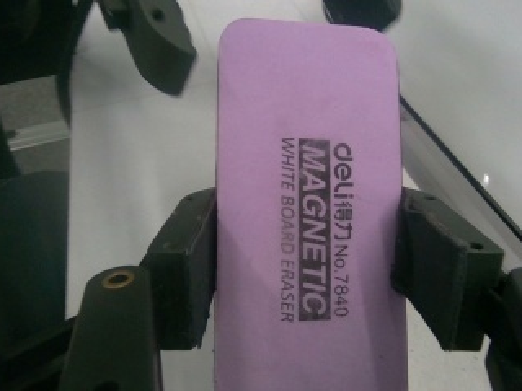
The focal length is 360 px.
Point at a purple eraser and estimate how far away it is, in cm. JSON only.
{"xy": [310, 307], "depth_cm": 8.5}
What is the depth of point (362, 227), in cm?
8.8
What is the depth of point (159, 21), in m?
0.08
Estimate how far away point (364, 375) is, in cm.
8.5
